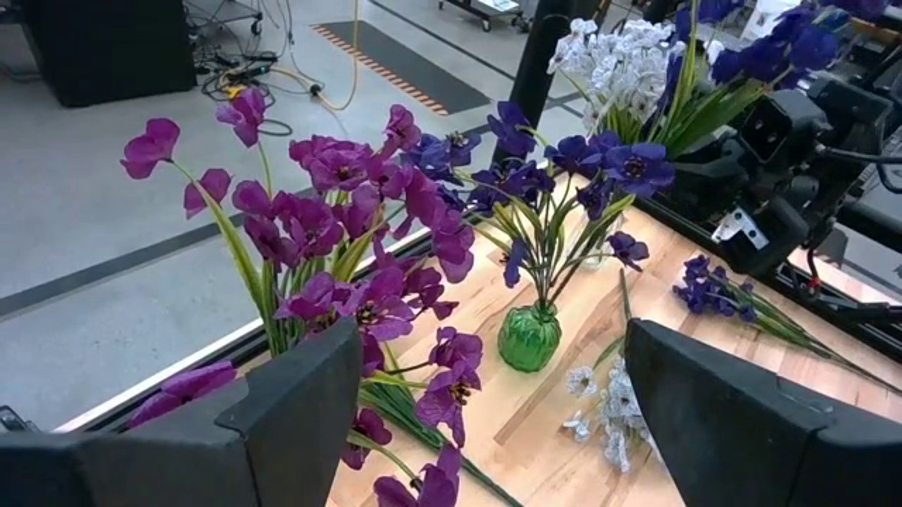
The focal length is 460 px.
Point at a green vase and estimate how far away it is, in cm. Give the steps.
Location: (530, 328)
Edges: (529, 306), (529, 371)
Size in the image = 371 - 306 = 65 px
Physical size ≈ 7.6 cm
Distance from the camera = focal length * physical size / size in the image = 460 * 7.6 / 65 = 53.8 cm
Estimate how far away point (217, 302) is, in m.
1.55
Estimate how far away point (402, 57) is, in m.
3.29
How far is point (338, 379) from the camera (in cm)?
8.9
